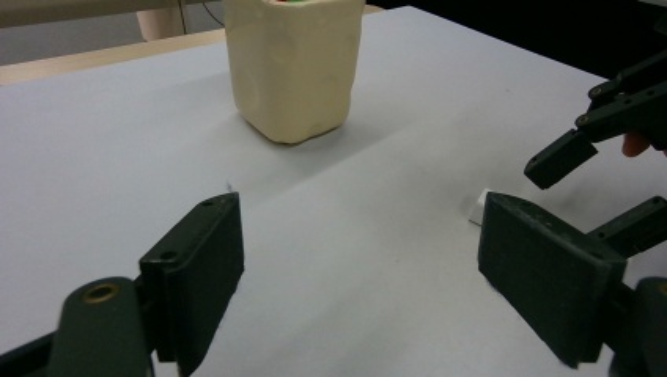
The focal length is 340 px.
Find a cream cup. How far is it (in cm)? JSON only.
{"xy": [294, 66], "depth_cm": 22.9}
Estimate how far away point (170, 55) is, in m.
0.391
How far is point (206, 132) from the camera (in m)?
0.290
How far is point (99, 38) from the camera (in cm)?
194.3
